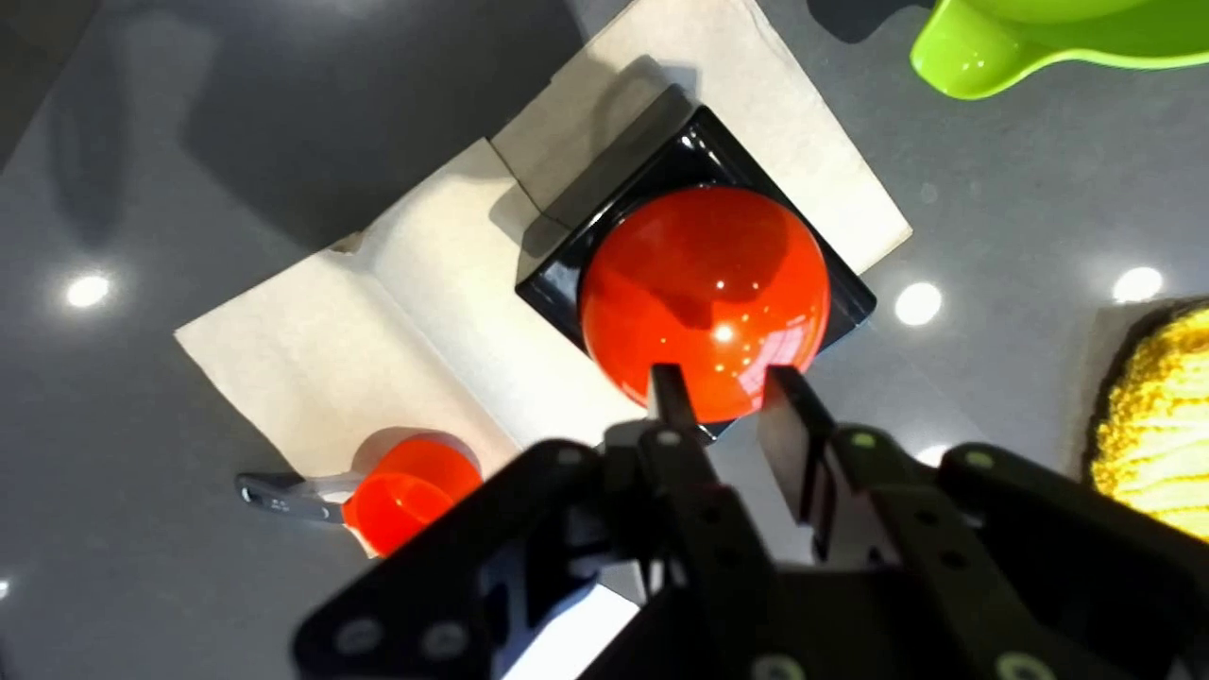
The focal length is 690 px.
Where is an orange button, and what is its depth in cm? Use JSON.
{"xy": [706, 289], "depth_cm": 21.7}
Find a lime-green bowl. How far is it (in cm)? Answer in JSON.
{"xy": [988, 41], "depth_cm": 23.0}
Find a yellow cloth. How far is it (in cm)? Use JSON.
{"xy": [1152, 433], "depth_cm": 36.5}
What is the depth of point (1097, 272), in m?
0.35
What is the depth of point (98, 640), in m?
0.42
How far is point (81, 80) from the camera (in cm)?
28.6
